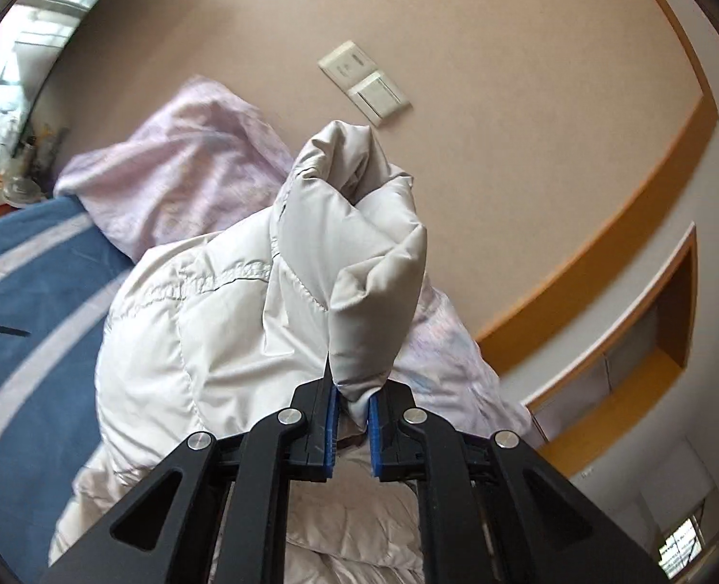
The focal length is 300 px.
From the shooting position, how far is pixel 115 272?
1.064ft

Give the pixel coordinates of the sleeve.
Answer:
(355, 256)

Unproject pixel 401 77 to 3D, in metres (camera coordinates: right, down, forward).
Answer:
(0.081, -0.404, 0.449)

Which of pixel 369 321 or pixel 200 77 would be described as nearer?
pixel 369 321

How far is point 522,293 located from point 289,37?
2.500 feet

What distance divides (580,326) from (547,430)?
3.497 ft

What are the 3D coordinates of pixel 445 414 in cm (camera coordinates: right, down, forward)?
(18.5, 26.4, 58.1)

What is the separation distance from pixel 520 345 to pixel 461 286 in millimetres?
251

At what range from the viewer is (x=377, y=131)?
1.621ft

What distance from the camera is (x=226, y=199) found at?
384mm

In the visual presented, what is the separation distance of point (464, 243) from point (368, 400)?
1.838ft

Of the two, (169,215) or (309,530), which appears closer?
(309,530)

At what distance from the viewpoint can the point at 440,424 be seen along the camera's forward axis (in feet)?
0.233

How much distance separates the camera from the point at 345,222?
0.090 metres

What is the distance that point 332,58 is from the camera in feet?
1.398

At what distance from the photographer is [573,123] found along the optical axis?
0.467 metres

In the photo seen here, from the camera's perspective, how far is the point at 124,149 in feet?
1.043

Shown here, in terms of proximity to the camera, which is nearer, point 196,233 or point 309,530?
point 309,530

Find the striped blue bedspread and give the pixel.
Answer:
[29, 309]
